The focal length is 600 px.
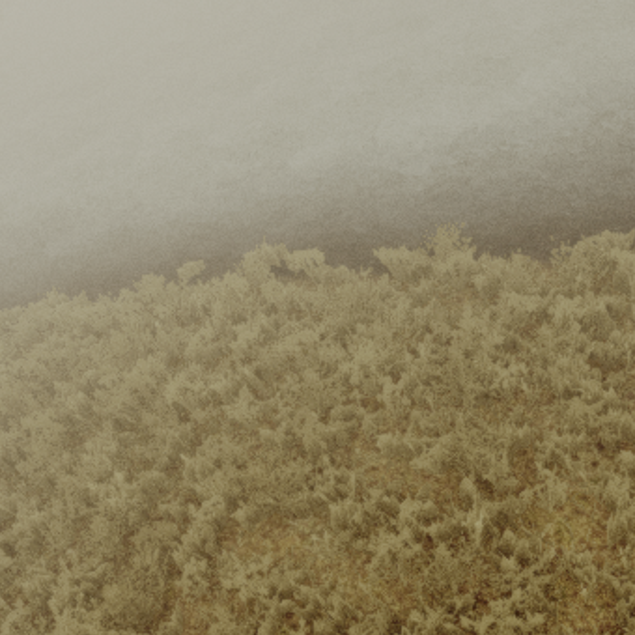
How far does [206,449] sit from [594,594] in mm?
3749

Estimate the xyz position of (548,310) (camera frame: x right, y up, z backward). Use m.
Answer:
(2.67, 0.09, -6.82)

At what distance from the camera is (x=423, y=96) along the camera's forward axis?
12.9m

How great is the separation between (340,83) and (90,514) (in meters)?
12.0

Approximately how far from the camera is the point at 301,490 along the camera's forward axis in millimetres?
5723

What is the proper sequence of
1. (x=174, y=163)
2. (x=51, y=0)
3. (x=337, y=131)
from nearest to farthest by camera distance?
1. (x=337, y=131)
2. (x=174, y=163)
3. (x=51, y=0)

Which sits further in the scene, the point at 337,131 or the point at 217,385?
the point at 337,131

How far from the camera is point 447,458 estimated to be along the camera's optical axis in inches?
215

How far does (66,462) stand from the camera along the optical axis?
272 inches

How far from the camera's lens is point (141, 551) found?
5.65 m

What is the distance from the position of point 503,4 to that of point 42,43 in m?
24.1

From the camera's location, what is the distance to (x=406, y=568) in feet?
16.8

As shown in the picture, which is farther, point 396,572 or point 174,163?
point 174,163

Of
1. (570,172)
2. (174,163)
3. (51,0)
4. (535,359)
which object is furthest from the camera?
(51,0)

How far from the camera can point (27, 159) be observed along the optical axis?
54.3ft

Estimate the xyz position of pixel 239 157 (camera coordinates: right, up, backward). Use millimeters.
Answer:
(-1673, 3494, -12892)

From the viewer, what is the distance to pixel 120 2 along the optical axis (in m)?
34.0

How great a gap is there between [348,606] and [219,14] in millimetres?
25087

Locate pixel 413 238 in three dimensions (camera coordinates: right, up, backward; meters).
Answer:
(1.44, 1.20, -8.85)

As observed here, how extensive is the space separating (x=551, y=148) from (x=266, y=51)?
11.8 metres

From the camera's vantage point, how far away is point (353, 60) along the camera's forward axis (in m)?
15.8

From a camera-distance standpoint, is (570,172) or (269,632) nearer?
(269,632)

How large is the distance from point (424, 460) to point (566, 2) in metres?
14.3
